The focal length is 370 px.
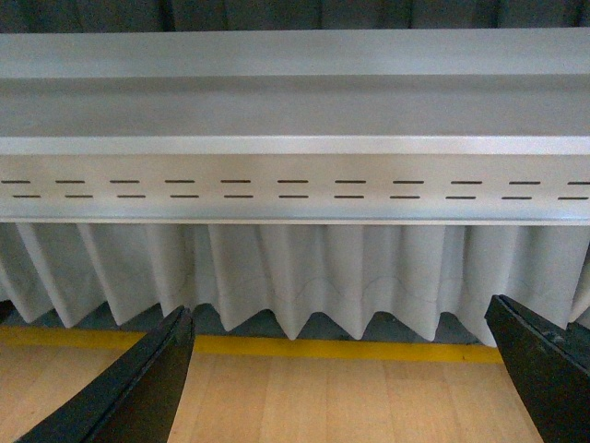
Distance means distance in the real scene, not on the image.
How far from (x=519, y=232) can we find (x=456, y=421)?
37.6 cm

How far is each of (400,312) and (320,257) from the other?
0.671 ft

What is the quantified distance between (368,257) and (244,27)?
48.8 cm

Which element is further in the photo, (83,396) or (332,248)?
(332,248)

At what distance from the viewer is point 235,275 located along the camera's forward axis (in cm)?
77.7

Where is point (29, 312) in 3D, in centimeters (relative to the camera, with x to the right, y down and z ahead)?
(-55.6, 18.1, 76.1)

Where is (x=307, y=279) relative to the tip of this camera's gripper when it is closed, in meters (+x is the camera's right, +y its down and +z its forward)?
(0.018, 0.092, 0.689)

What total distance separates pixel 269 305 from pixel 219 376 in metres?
0.17

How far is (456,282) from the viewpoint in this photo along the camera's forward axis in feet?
2.62

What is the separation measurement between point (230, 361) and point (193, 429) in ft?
0.46

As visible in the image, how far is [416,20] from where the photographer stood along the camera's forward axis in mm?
545

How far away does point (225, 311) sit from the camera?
2.524 feet

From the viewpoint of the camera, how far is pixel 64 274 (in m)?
0.83

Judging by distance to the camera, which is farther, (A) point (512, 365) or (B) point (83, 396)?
(A) point (512, 365)

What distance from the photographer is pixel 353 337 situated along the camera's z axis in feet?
2.58

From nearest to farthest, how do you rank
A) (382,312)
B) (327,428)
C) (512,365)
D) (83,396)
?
(83,396), (512,365), (327,428), (382,312)

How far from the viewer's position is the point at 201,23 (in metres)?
0.56

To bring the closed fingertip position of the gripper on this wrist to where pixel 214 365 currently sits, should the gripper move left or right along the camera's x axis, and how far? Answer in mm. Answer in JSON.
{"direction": "left", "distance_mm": 173}

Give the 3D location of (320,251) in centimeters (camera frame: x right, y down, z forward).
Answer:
(5.3, 5.4, 77.7)

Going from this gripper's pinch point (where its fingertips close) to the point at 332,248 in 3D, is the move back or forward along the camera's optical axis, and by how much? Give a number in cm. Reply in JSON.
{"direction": "forward", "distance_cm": 64.2}

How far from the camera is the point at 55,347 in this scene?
764 millimetres

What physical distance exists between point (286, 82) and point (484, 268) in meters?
0.52

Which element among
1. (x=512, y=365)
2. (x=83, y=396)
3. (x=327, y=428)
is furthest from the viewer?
(x=327, y=428)

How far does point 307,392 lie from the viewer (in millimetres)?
719

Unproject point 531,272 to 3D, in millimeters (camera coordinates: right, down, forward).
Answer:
(467, 92, 719)

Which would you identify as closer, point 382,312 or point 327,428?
point 327,428

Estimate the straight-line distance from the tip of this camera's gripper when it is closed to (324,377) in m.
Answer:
0.70
